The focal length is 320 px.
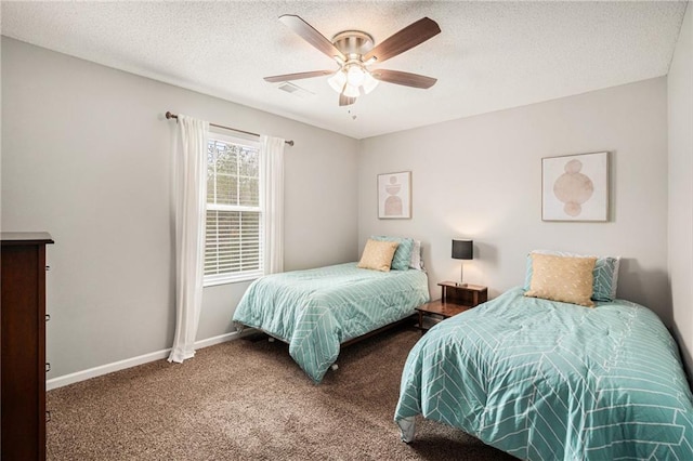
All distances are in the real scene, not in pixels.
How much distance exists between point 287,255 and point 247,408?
207 cm

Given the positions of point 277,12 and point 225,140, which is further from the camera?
point 225,140

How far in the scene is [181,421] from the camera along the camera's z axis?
83.1 inches

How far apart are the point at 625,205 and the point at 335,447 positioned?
10.6ft

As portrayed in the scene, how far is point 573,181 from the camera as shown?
10.6 feet

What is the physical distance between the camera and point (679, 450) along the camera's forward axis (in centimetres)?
115

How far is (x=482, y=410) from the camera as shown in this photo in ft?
5.37

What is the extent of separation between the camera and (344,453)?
5.98ft

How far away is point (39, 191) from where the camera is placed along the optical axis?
2412mm

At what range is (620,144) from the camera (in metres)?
3.02

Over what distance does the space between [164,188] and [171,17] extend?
1483 millimetres

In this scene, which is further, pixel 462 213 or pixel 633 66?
pixel 462 213

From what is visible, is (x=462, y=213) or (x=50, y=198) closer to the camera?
(x=50, y=198)

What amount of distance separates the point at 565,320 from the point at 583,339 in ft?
1.28

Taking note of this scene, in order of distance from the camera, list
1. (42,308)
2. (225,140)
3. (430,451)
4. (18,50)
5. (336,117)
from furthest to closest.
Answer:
(336,117) → (225,140) → (18,50) → (430,451) → (42,308)

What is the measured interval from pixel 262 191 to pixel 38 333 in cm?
266

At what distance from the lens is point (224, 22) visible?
2.12 metres

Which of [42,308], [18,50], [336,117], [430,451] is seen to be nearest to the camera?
[42,308]

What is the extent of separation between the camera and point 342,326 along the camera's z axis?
2.85 meters

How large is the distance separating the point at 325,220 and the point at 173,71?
2466mm

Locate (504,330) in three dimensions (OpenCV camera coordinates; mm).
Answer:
(948, 603, 1953)

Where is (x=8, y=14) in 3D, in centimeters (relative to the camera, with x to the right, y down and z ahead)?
(-215, -138, 207)

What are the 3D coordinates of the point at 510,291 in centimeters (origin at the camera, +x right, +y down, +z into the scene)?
(153, 57, 303)
